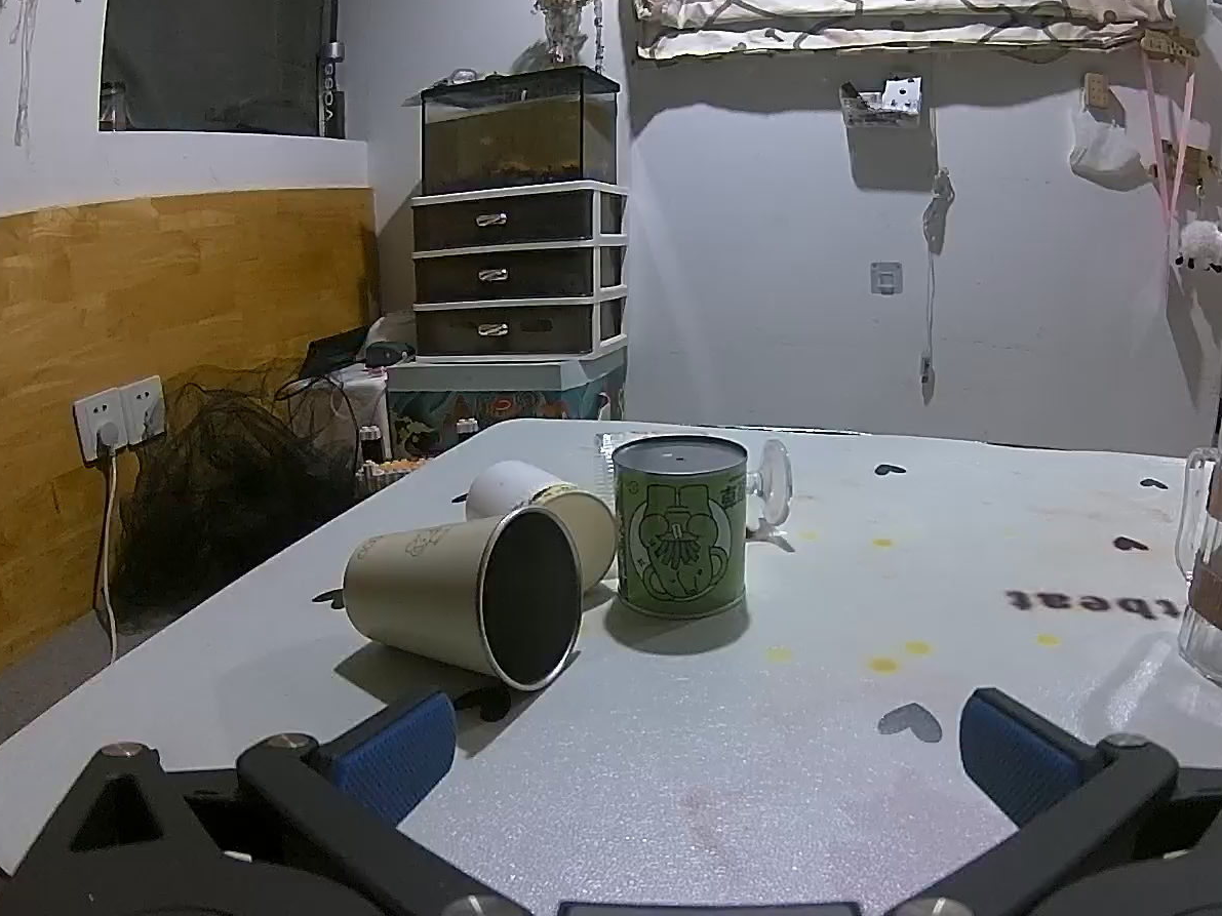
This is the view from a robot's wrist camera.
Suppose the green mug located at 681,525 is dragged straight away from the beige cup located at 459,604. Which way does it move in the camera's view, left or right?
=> right
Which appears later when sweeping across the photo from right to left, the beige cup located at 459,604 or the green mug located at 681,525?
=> the beige cup
